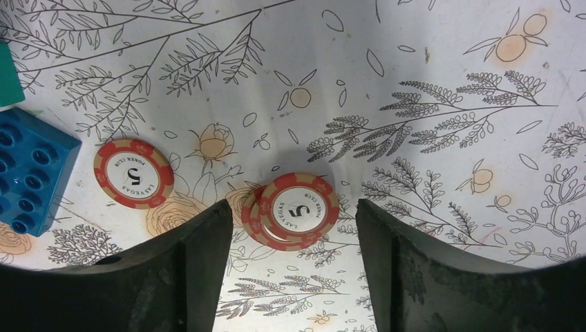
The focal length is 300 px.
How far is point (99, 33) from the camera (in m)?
0.12
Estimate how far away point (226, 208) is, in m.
0.14
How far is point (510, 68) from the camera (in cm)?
12.6
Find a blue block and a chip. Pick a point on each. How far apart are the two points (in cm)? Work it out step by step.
Blue block: at (39, 150), depth ≈ 13.4 cm
Chip: at (133, 171), depth ≈ 15.0 cm
Offset across the image ≈ 3.5 cm
Depth offset = 15.0 − 13.4 = 1.6 cm
Straight-line distance = √(offset across the image² + depth offset²) = √(3.5² + 1.6²) = 3.8 cm
